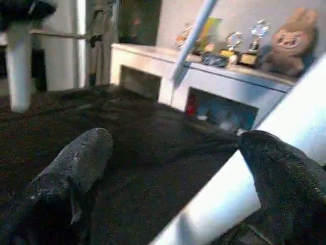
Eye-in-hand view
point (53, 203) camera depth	0.057 m
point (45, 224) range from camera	0.055 m
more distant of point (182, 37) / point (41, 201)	Point (182, 37)
